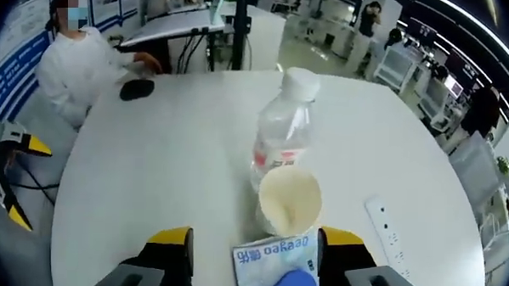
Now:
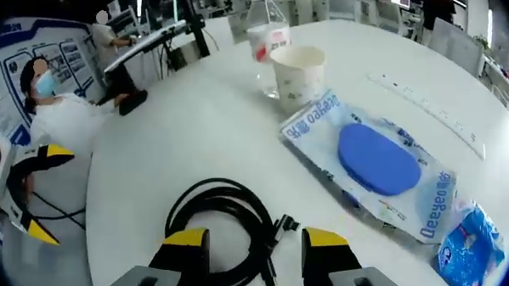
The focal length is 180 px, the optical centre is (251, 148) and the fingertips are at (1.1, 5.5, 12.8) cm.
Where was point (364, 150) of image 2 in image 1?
out of view
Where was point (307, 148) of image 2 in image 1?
[244, 279]
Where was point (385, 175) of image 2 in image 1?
out of view
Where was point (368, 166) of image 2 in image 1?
out of view
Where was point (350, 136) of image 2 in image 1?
[290, 283]
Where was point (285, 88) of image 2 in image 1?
[262, 208]
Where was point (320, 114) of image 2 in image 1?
[279, 250]
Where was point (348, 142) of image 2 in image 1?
out of view
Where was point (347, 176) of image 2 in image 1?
out of view
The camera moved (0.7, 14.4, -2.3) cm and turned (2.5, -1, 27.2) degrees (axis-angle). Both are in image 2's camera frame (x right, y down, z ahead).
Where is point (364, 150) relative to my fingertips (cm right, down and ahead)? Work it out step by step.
Same point in image 1: out of view, so can't triangulate
Depth by eye ≈ 16.2 cm
Right of the camera ≈ 11.9 cm
Down from the camera ≈ 0.2 cm
From the fingertips = (right, down, depth) − fingertips = (11.9, 0.2, 16.2) − (1.1, 5.5, 12.8) = (10.8, -5.3, 3.4) cm
Between the fingers? no
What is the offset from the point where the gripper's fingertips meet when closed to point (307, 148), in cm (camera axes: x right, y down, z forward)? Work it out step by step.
Same point in image 1: (244, 279)
Lens distortion: too large to triangulate
Depth by eye ≈ 18.5 cm
Right of the camera = (x − centre x) × depth ÷ focal length = (307 − 251) × 18.5 ÷ 180 = 5.8 cm
Down from the camera = (y − centre y) × depth ÷ focal length = (148 − 148) × 18.5 ÷ 180 = 0.0 cm
From the fingertips = (right, down, depth) − fingertips = (5.8, 0.0, 18.5) − (1.1, 5.5, 12.8) = (4.7, -5.5, 5.7) cm
Between the fingers? no
